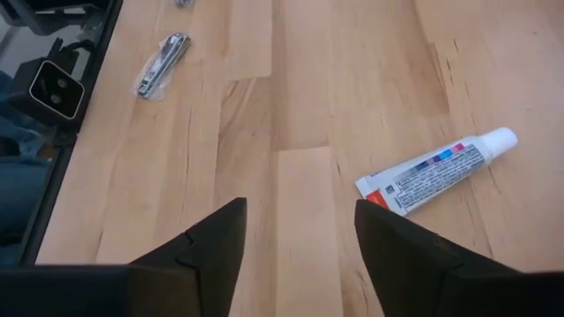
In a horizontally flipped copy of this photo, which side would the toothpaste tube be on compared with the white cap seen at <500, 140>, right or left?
Right.

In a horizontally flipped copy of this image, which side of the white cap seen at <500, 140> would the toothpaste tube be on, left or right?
Right.

